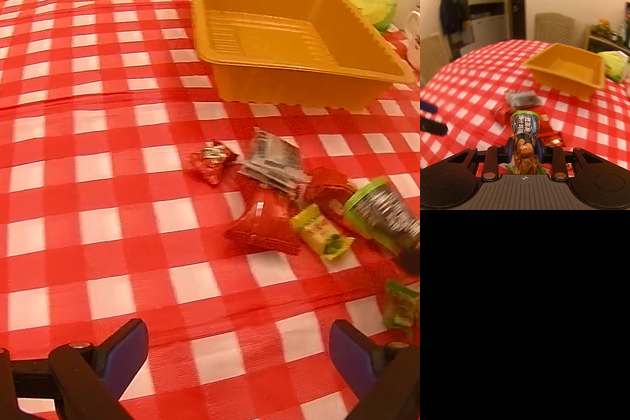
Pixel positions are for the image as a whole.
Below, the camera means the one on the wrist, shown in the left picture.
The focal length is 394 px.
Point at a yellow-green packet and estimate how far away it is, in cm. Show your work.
Pixel: (321, 234)
Endpoints: (299, 211), (343, 255)
Span in the image = √((343 - 299)² + (255 - 211)²) = 62 px
Real span ≈ 4.7 cm
Depth = focal length · real span / span in the image = 394 · 4.7 / 62 = 29.9 cm
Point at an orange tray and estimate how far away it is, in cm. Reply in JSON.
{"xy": [292, 40], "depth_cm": 47.4}
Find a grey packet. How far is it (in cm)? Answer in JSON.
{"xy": [271, 161], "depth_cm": 26.6}
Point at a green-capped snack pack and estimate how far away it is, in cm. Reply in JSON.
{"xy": [381, 208], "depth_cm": 24.1}
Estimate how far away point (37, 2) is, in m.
0.447
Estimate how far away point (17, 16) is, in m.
0.418
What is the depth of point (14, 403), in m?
0.064
